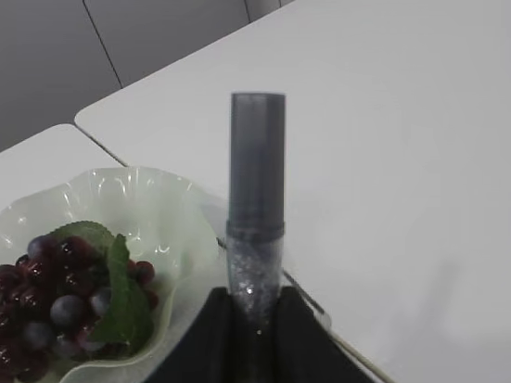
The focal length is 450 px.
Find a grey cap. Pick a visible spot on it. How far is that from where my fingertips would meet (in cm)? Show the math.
Where the fingertips would meet: at (251, 300), depth ~ 12.1 cm
Grey cap: at (257, 173), depth ~ 10.2 cm
Ahead = object depth - fingertip depth = 10.2 - 12.1 = -1.9 cm
Right of the fingertips ~ 0.1 cm
Down from the fingertips ~ -3.2 cm
Distance = sqrt(ahead**2 + right**2 + down**2) = sqrt((-1.9)**2 + 0.1**2 + (-3.2)**2) = 3.7 cm
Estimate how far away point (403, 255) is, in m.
0.338
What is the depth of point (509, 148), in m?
0.398
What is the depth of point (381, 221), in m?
0.369
